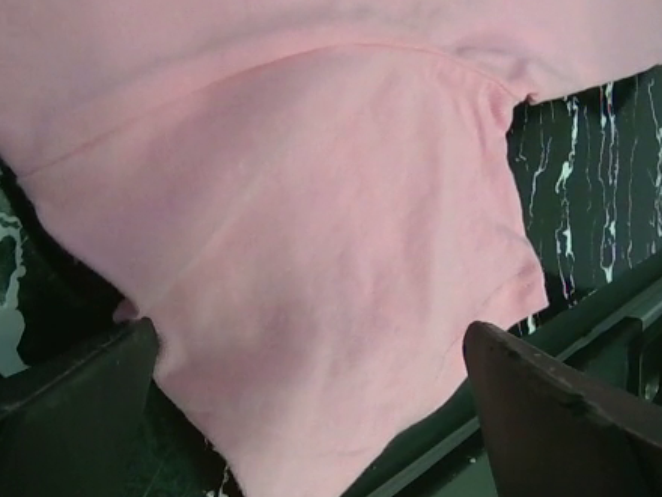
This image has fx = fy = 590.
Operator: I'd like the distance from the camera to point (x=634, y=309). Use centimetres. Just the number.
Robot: 43.6
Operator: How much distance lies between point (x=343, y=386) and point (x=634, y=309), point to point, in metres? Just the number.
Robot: 0.325
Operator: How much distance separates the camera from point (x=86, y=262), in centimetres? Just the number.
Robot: 13.5
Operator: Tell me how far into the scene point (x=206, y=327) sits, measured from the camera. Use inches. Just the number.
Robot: 6.4
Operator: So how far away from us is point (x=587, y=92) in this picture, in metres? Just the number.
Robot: 0.333
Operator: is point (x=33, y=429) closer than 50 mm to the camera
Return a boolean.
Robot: False
